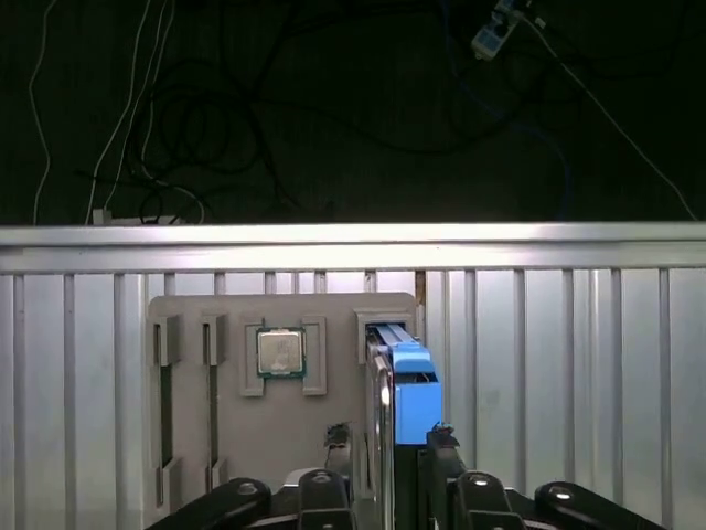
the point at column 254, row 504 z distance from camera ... 9.9 centimetres.
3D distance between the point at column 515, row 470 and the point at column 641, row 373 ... 13.0 centimetres.
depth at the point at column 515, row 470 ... 34.9 centimetres.
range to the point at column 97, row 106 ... 118.9 centimetres.
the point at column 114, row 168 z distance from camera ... 118.7 centimetres.
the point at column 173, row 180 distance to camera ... 118.5 centimetres.
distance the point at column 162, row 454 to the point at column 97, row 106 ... 118.8 centimetres.
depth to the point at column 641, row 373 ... 35.2 centimetres.
